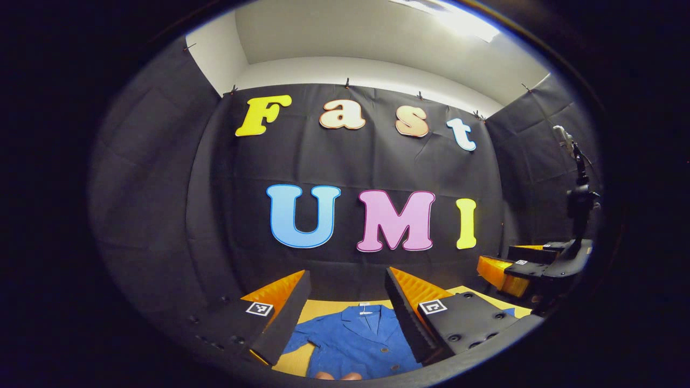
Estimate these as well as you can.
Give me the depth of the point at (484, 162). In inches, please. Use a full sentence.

Measured from the camera, the point at (484, 162) is 33 in away.

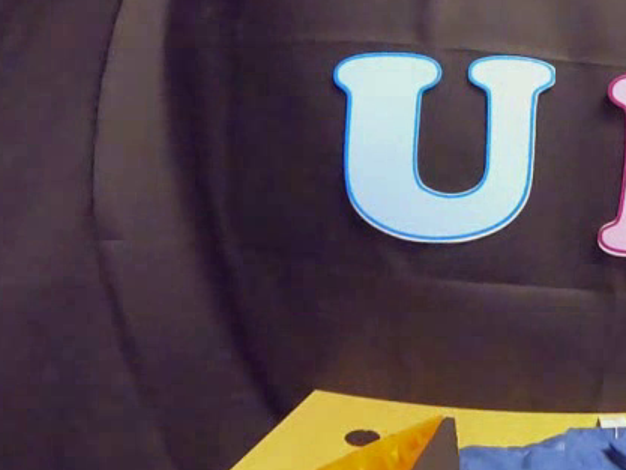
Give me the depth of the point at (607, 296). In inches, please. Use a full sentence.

Measured from the camera, the point at (607, 296) is 24 in away.

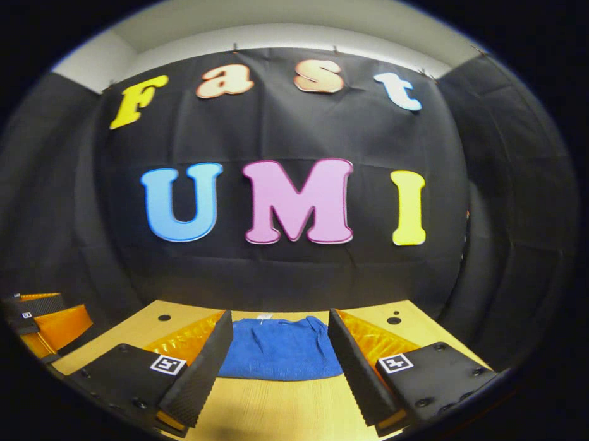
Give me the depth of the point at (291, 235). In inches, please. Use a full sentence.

Measured from the camera, the point at (291, 235) is 26 in away.

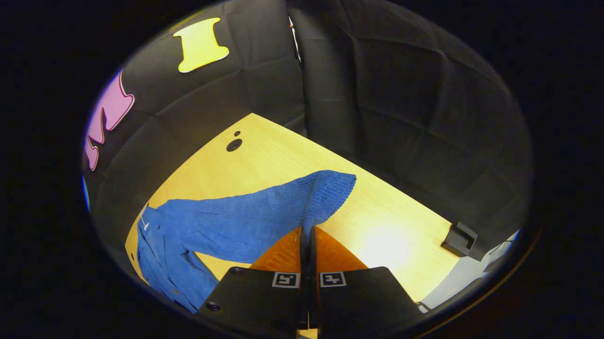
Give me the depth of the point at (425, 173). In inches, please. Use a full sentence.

Measured from the camera, the point at (425, 173) is 19 in away.

